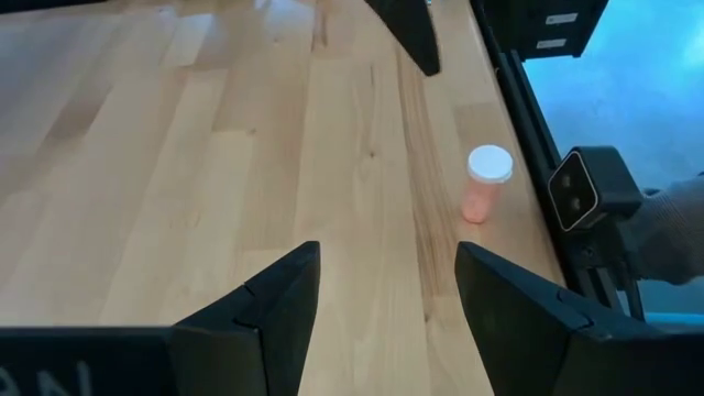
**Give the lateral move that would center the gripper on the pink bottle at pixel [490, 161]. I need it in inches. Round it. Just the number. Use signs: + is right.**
3

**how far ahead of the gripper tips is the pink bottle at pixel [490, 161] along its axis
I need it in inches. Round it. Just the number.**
5

